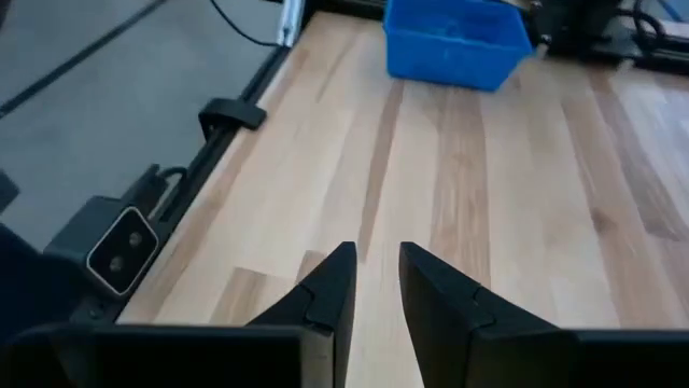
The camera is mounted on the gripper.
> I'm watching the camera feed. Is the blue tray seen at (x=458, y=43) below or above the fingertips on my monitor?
The blue tray seen at (x=458, y=43) appears above the fingertips in the image.
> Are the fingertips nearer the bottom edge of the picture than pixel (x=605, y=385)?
No.
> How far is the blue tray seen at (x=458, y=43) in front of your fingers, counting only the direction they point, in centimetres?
Roughly 29.1 centimetres.
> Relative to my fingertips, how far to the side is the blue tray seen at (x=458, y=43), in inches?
4.1 inches right, roughly.
